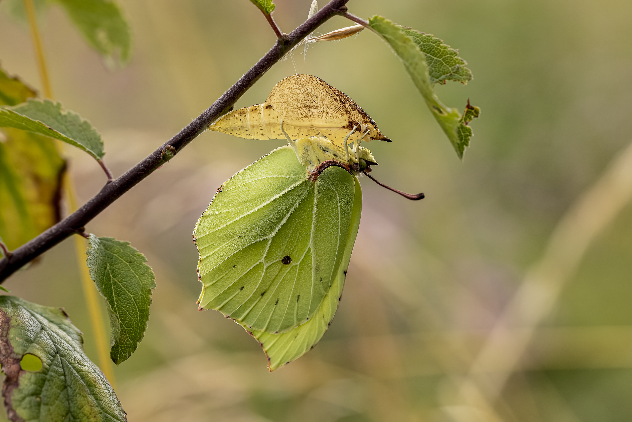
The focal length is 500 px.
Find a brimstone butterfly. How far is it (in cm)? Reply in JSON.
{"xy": [284, 240], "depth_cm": 7.1}
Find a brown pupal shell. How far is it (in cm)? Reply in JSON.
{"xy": [301, 114], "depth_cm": 6.3}
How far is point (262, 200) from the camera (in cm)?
6.8
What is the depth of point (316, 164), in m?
0.070
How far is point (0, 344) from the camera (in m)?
0.051
